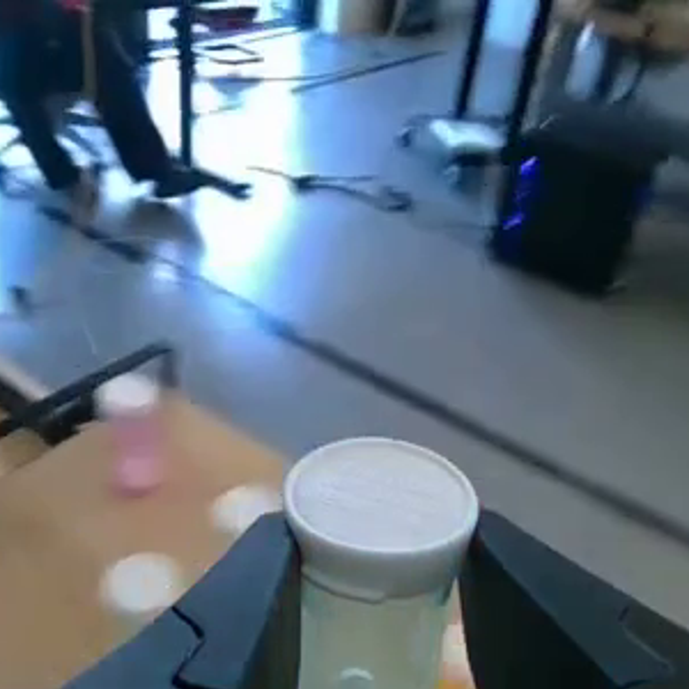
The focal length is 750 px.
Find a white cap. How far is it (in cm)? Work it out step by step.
Position in the image: (380, 497)
Endpoints: (291, 529), (476, 504)
Apparent span = sqrt((476 - 291)**2 + (529 - 504)**2) = 187 px
True span ~ 2.5 cm
Depth = focal length * true span / apparent span = 750 * 2.5 / 187 = 10.0 cm
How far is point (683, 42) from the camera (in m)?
2.437
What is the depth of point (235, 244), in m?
2.787
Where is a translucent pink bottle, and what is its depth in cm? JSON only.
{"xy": [129, 391], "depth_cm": 36.3}
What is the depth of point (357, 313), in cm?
248.5
